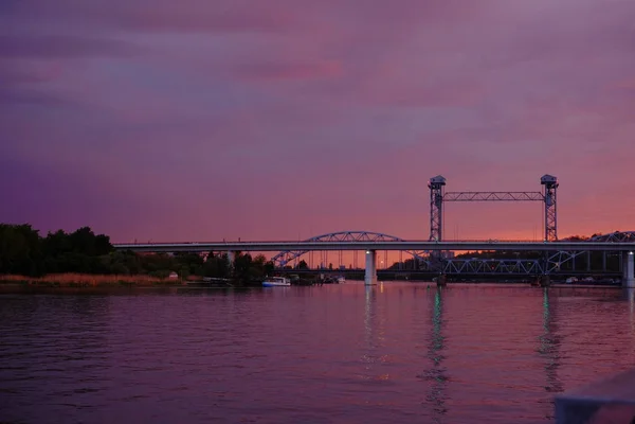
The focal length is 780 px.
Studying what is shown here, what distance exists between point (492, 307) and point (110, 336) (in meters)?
49.2

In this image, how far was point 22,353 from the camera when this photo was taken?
98.3ft

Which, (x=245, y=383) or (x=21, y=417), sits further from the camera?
(x=245, y=383)

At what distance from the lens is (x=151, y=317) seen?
52.1 m

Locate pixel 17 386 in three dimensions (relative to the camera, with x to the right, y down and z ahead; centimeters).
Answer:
(-859, 498, 2225)

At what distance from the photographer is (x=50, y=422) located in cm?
1748

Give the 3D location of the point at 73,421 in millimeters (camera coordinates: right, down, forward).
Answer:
(-5550, 4756, 17688)

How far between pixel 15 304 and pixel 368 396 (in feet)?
158

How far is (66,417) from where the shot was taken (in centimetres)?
1812

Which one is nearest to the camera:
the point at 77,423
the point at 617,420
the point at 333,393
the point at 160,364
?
the point at 617,420

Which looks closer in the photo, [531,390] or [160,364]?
[531,390]

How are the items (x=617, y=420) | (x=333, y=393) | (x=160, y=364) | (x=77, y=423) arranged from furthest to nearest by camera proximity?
(x=160, y=364) → (x=333, y=393) → (x=77, y=423) → (x=617, y=420)

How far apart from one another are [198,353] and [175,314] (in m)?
26.3

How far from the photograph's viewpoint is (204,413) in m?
18.6

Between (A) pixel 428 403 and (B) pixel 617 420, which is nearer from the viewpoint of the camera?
(B) pixel 617 420

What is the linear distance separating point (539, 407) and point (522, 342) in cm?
1856

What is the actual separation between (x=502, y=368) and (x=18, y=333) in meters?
23.7

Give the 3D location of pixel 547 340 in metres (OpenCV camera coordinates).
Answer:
(11.63, 6.50, 39.28)

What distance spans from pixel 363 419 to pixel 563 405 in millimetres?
10976

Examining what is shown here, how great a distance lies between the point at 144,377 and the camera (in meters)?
24.1

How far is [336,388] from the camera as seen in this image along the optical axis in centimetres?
2252

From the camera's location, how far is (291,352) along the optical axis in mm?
31859

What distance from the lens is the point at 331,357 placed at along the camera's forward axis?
99.2 ft
